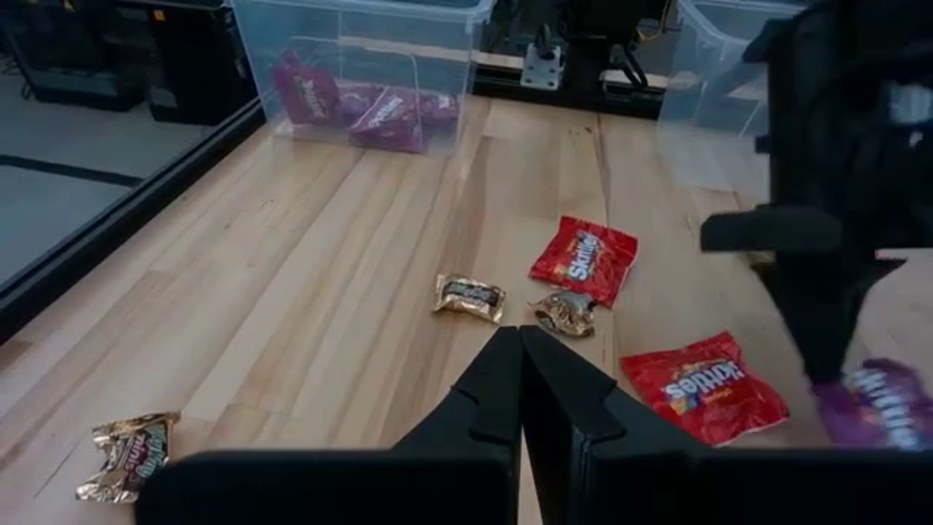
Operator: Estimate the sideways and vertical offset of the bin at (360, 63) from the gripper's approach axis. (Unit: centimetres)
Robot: The in-plane displacement from the gripper axis to the bin at (360, 63) amounts to 12 centimetres to the left and 8 centimetres up.
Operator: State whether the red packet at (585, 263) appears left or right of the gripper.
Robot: Right, as far as I can tell.
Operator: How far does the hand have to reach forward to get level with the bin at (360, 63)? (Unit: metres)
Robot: 0.40 metres more.
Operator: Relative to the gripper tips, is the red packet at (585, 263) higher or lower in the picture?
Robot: In the picture, the red packet at (585, 263) appears higher than the gripper tips.
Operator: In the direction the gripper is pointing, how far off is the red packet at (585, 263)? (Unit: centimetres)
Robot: About 26 centimetres.
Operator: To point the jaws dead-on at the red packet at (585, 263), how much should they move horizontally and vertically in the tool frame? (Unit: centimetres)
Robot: Go 8 centimetres to the right and 7 centimetres down.
